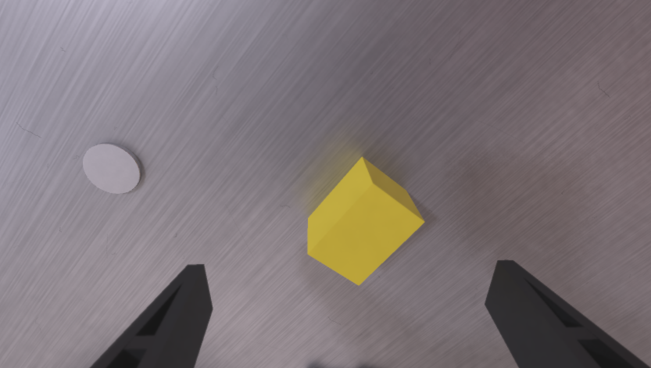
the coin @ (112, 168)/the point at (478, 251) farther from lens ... the point at (478, 251)
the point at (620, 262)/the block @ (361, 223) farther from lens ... the point at (620, 262)
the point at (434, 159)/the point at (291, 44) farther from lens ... the point at (434, 159)
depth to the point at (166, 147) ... 12.9cm
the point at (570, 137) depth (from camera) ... 13.4cm
